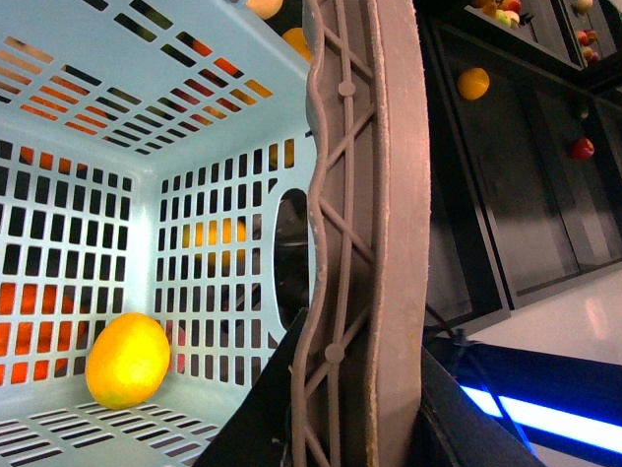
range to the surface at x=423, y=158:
76 millimeters.
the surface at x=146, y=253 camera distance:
356 millimeters.
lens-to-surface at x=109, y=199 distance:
343 millimeters.
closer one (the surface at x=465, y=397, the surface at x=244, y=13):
The surface at x=465, y=397.
